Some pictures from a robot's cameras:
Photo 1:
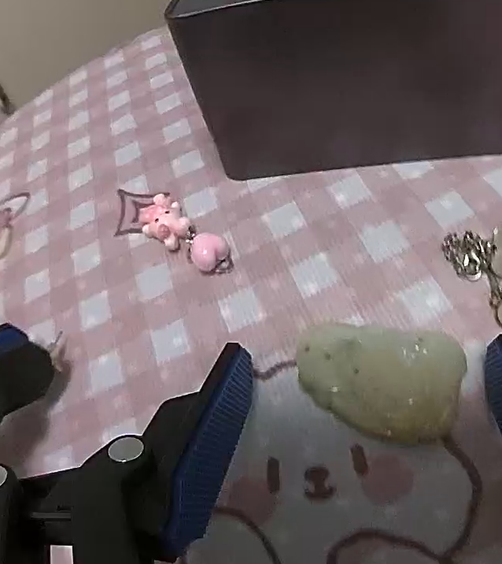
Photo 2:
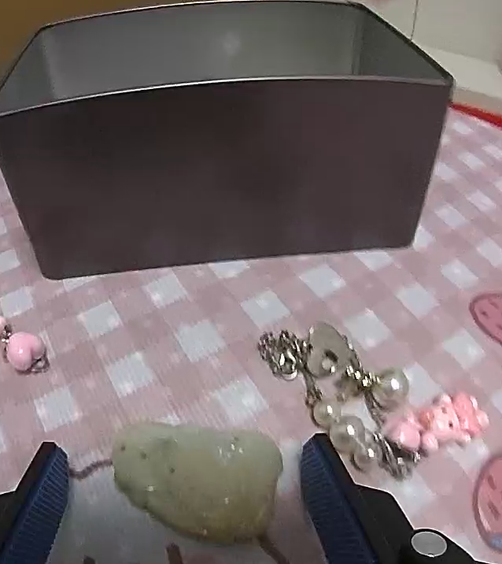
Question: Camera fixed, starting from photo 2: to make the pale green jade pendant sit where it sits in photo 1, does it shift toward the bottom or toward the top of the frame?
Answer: Toward the top

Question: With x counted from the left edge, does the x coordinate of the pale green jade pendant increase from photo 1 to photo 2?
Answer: No

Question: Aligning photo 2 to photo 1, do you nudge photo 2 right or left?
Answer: Right

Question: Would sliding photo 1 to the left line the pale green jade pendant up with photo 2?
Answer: Yes

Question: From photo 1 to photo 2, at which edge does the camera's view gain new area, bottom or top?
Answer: Top

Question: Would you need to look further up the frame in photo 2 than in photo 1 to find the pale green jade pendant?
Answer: No

